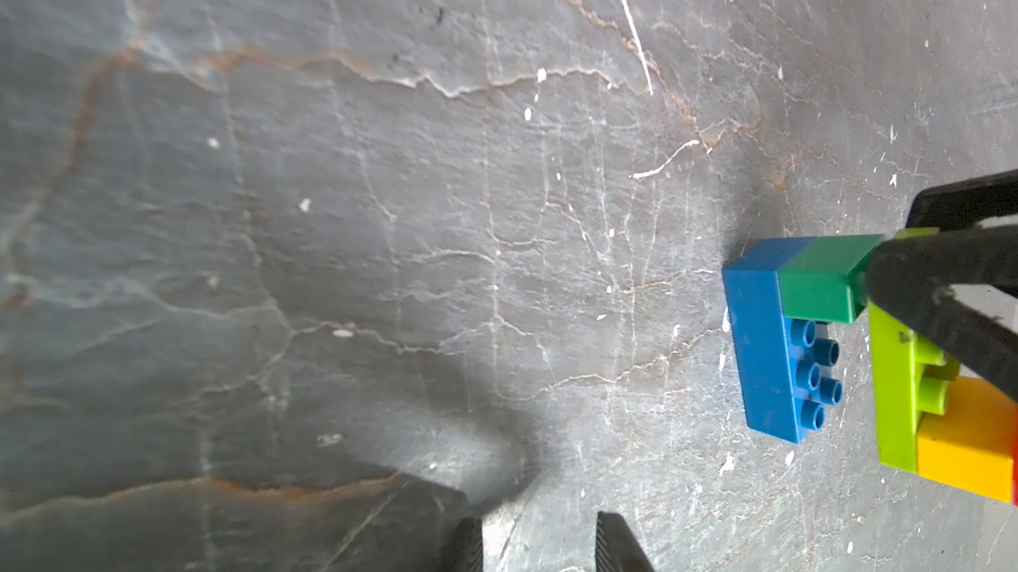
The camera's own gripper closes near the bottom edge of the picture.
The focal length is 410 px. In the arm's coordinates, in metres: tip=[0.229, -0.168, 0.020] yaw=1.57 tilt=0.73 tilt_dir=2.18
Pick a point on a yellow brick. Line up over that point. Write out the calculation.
Yellow brick: at (965, 441)
Going straight down, the gripper lands at: (514, 523)
Error right in the picture ~ 0.111 m
Error up in the picture ~ 0.014 m
Picture right, in the arm's axes = (cos(yaw), sin(yaw)) = (cos(1.57), sin(1.57)) = (0.001, 1.000)
Picture up, in the arm's axes = (-sin(yaw), cos(yaw)) = (-1.000, 0.001)
Move = error right * picture right + error up * picture up = 0.111 * (0.001, 1.000) + 0.014 * (-1.000, 0.001) = (-0.014, 0.111) m
Target = tip + move = (0.229, -0.168) + (-0.014, 0.111) = (0.215, -0.057) m
Length of the move = sqrt((-0.014)**2 + 0.111**2) = 0.112 m
Lined up to begin with (within 0.02 m)? 0.112 >= 0.02, so no
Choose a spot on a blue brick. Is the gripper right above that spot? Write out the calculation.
Blue brick: at (781, 405)
Going straight down, the gripper lands at: (514, 523)
Error right in the picture ~ 0.102 m
Error up in the picture ~ 0.014 m
Picture right, in the arm's axes = (cos(yaw), sin(yaw)) = (cos(1.57), sin(1.57)) = (0.001, 1.000)
Picture up, in the arm's axes = (-sin(yaw), cos(yaw)) = (-1.000, 0.001)
Move = error right * picture right + error up * picture up = 0.102 * (0.001, 1.000) + 0.014 * (-1.000, 0.001) = (-0.014, 0.102) m
Target = tip + move = (0.229, -0.168) + (-0.014, 0.102) = (0.215, -0.066) m
Length of the move = sqrt((-0.014)**2 + 0.102**2) = 0.103 m
Lined up (within 0.02 m)? 0.103 >= 0.02, so no
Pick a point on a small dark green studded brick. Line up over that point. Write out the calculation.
Small dark green studded brick: at (821, 279)
Going straight down, the gripper lands at: (514, 523)
Error right in the picture ~ 0.086 m
Error up in the picture ~ 0.057 m
Picture right, in the arm's axes = (cos(yaw), sin(yaw)) = (cos(1.57), sin(1.57)) = (0.001, 1.000)
Picture up, in the arm's axes = (-sin(yaw), cos(yaw)) = (-1.000, 0.001)
Move = error right * picture right + error up * picture up = 0.086 * (0.001, 1.000) + 0.057 * (-1.000, 0.001) = (-0.057, 0.086) m
Target = tip + move = (0.229, -0.168) + (-0.057, 0.086) = (0.172, -0.082) m
Length of the move = sqrt((-0.057)**2 + 0.086**2) = 0.103 m
Lined up to begin with (within 0.02 m)? 0.103 >= 0.02, so no
